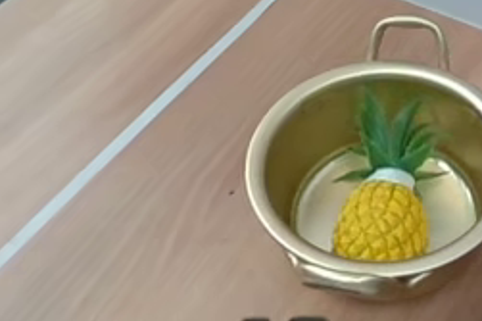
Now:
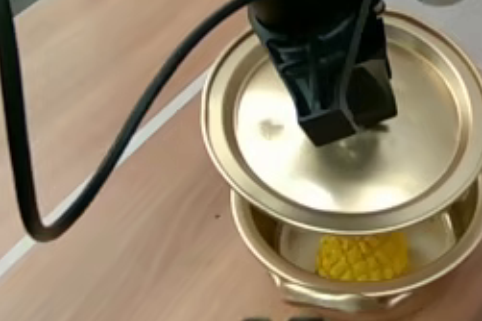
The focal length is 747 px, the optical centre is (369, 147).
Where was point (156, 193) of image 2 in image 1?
[170, 168]
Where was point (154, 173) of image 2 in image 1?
[168, 148]
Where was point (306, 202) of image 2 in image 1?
moved
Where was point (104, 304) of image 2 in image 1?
[119, 282]
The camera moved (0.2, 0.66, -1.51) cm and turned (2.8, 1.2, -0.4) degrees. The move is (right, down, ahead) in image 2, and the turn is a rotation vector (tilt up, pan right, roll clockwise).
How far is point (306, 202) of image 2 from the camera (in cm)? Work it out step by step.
Match in image 1: it moved, so can't triangulate
Depth by eye ≈ 40.5 cm
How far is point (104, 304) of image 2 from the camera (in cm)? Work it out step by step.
Match in image 1: (119, 282)
Lens distortion: small
Without the rotation = (119, 282) rotated by (-2.8, -1.2, 0.4) degrees = (98, 319)
Disparity in y = 319 - 304 = 15 px
Pixels from centre = 319 - 147 = 172 px
Depth = (focal length × move down - pixels from centre × move ahead) / disparity = (747 × 0.66 - 172 × (-1.51)) / 15 = (493.02 - (-259.72)) / 15 = 752.74 / 15 = 50.2 cm
